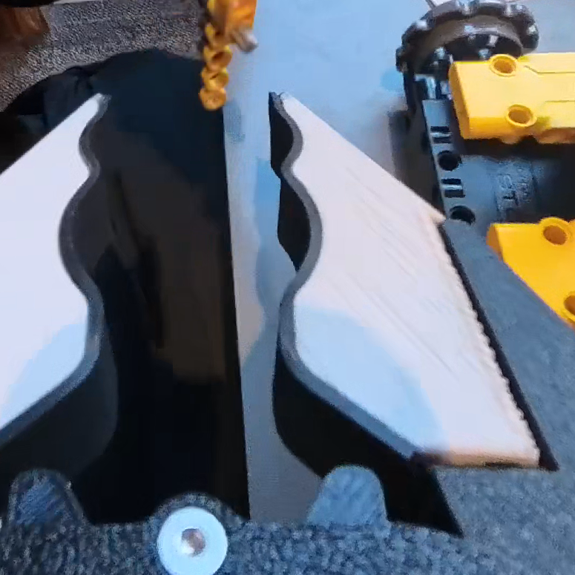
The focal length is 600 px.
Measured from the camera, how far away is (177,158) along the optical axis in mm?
199

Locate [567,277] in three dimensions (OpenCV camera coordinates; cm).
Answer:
(5.6, -0.5, 13.7)

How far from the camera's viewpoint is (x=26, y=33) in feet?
3.453

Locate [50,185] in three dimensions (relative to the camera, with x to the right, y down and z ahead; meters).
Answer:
(-0.041, -0.018, 0.096)

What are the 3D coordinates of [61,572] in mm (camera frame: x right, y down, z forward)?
(-19, 23, 53)

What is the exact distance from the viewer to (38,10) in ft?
3.336

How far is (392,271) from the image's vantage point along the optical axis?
0.296 ft

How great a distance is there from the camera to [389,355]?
3.14 inches

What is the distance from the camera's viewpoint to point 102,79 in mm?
336

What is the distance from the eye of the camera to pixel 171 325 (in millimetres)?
173

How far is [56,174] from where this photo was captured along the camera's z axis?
0.322 feet

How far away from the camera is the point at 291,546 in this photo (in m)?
0.058
